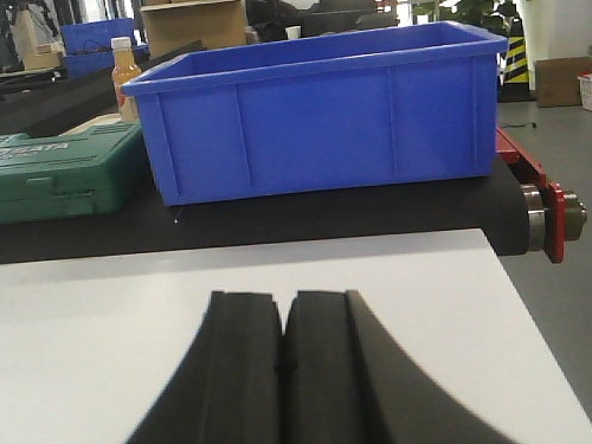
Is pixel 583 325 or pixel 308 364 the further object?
pixel 583 325

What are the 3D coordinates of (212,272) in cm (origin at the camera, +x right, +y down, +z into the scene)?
(-9.9, 6.0, 70.2)

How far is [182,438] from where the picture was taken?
0.257 feet

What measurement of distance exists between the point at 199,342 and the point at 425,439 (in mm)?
41

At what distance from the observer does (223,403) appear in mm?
86

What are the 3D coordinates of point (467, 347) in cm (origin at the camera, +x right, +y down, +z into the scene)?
(14.3, 10.5, 51.0)

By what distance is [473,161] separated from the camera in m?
0.75

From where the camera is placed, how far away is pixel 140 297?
66.8 cm

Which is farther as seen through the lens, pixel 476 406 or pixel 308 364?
pixel 476 406

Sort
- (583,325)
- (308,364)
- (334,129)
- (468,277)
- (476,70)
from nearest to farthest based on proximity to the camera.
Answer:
(308,364) < (468,277) < (476,70) < (334,129) < (583,325)

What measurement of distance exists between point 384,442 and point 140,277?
0.67m

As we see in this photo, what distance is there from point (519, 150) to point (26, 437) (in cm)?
69.6

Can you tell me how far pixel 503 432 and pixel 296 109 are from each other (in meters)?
0.45

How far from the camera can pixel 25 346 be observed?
0.60 meters

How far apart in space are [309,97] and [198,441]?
682 millimetres

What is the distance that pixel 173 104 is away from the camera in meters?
0.75

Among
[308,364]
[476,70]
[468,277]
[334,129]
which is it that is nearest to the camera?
[308,364]

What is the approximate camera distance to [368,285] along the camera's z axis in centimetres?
62.9

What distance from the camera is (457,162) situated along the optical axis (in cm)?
75.0

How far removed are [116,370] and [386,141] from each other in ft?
1.37

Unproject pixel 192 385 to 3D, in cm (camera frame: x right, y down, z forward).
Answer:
(-1.5, 2.4, 9.0)

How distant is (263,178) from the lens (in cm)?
78.5
